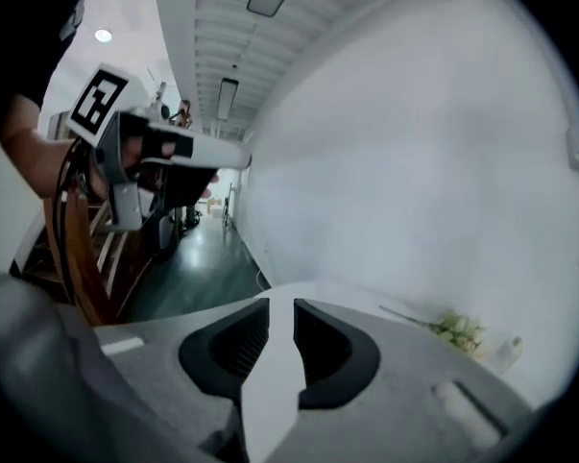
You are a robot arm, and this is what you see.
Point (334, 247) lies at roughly 77.0 centimeters from the camera.
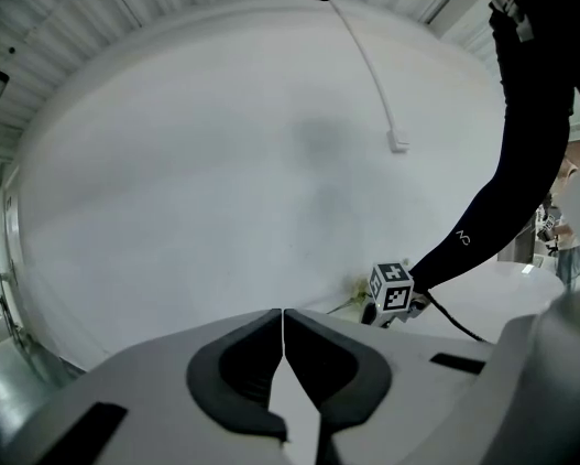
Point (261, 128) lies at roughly 55.2 centimeters from the camera.
